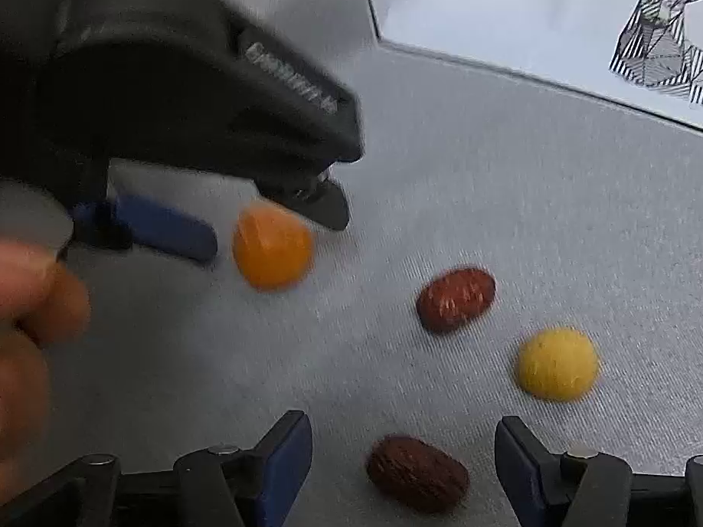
**If the orange fruit at (270, 243) tows the yellow fruit at (560, 364) behind it, which way is the pair heading in the image, right or left?
A. right B. left**
B

**Is the yellow fruit at (560, 364)'s pixel column index in the image lower than the wrinkled dark red date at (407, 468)'s?
A. no B. yes**
A

**Someone behind the camera has a finger on the orange fruit at (270, 243). Should I tell them to slide it right or left to reach the wrinkled dark red date?
A. right B. left**
A

